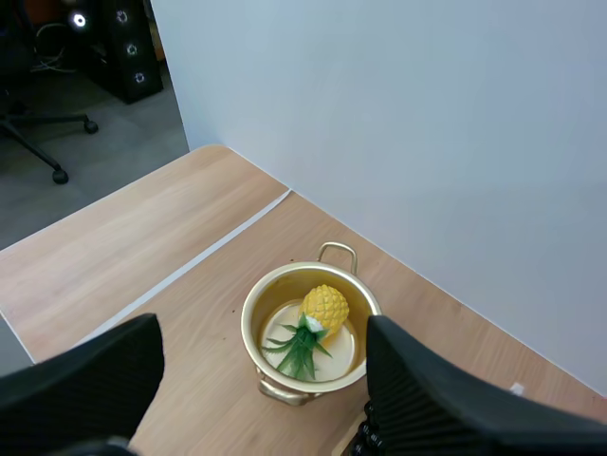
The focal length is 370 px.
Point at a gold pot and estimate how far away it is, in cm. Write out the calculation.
Location: (289, 282)
Edge pixels: (249, 352), (374, 298)
Size in pixels = √((374 − 249)² + (352 − 298)²) = 136 px
Actual size ≈ 16.1 cm
Distance = focal length × actual size ÷ size in pixels = 370 × 16.1 ÷ 136 = 43.8 cm
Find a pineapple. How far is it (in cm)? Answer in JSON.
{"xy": [323, 309], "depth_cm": 45.0}
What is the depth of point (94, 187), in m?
1.61
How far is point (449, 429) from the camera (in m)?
0.06
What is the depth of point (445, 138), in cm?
40.8
